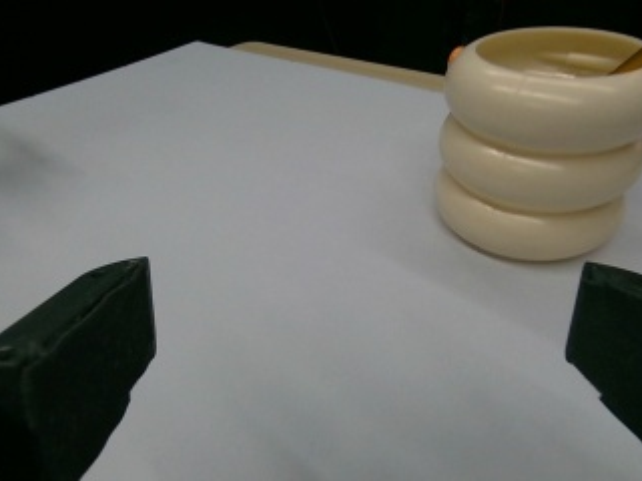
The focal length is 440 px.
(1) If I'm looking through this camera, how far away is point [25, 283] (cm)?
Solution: about 25.7 centimetres
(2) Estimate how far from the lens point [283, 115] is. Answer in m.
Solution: about 0.418 metres
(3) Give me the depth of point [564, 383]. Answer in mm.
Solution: about 181 millimetres
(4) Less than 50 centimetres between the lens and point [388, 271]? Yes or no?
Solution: yes
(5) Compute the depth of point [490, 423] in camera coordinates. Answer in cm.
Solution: about 17.1 centimetres
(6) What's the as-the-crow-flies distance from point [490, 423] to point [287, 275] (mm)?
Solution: about 125 millimetres
